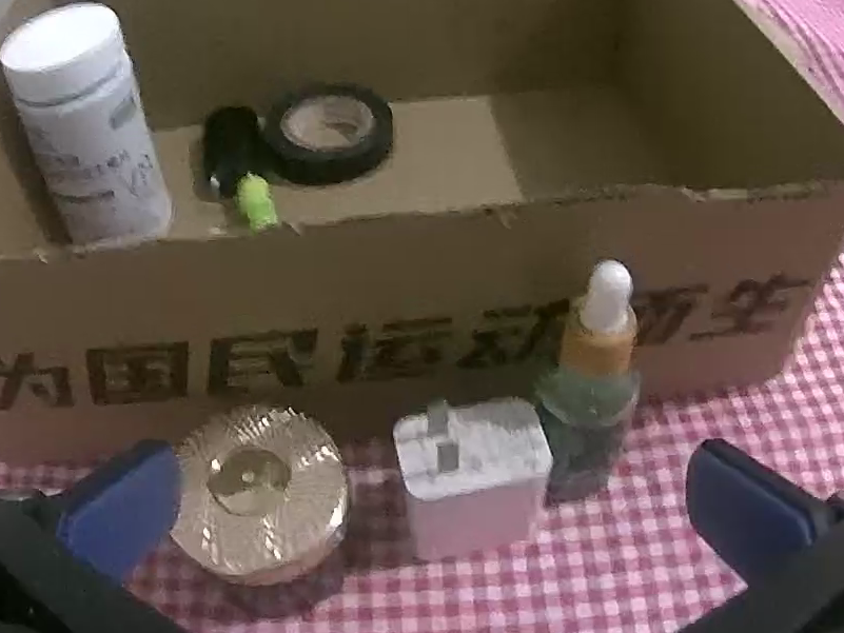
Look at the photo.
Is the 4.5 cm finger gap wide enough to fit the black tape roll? No.
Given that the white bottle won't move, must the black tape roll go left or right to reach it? Left.
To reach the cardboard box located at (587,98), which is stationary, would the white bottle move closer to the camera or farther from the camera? Farther.
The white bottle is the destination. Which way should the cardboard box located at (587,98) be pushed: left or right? Left.
